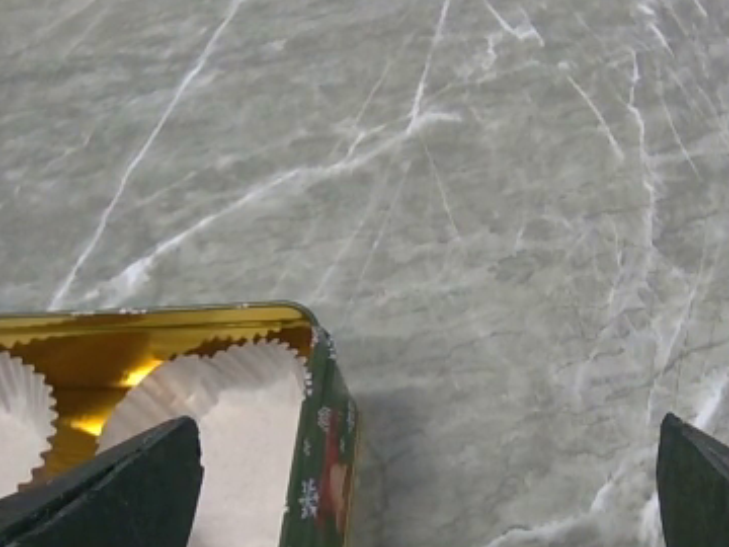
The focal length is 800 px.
camera range to point (x=446, y=485): 0.25 m
camera range to point (x=663, y=57): 0.35 m
camera range to point (x=685, y=406): 0.25 m
camera range to point (x=102, y=207): 0.36 m
camera range to point (x=118, y=529): 0.12 m
camera range to point (x=67, y=485): 0.11 m
